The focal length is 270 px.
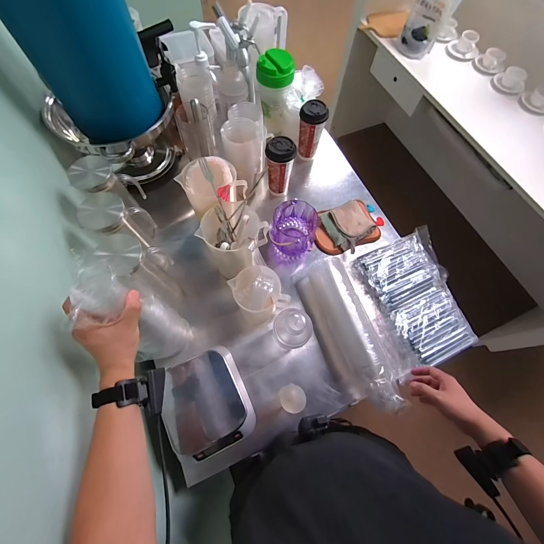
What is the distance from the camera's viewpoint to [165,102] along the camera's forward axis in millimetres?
777

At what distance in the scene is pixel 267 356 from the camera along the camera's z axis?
70.3 centimetres

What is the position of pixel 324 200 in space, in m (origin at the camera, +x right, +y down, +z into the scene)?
(0.176, -0.239, 0.901)

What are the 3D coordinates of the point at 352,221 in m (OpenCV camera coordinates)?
(0.246, -0.155, 0.825)

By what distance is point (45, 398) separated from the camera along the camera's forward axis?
365 mm

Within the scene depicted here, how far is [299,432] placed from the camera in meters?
0.548

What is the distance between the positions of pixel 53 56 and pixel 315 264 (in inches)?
29.18

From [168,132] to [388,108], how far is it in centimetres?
162.2

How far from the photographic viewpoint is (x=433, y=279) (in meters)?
0.767

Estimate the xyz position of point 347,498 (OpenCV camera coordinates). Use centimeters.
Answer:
(8.7, 26.1, 31.0)

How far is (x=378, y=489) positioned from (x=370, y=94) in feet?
7.131

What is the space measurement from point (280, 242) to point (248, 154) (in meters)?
0.261

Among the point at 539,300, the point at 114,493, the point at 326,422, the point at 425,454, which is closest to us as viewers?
the point at 114,493

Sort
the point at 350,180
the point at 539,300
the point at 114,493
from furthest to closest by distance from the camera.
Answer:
1. the point at 539,300
2. the point at 350,180
3. the point at 114,493

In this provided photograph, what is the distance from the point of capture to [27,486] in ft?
1.014

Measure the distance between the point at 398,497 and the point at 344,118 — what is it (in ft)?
7.196

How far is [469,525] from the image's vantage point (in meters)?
0.251

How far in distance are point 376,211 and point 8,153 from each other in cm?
91.8

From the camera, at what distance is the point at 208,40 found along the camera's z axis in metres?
1.071

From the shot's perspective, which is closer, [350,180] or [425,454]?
[350,180]

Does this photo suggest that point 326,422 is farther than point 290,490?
Yes

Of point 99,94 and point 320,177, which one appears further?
point 320,177

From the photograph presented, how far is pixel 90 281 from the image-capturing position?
0.374 m
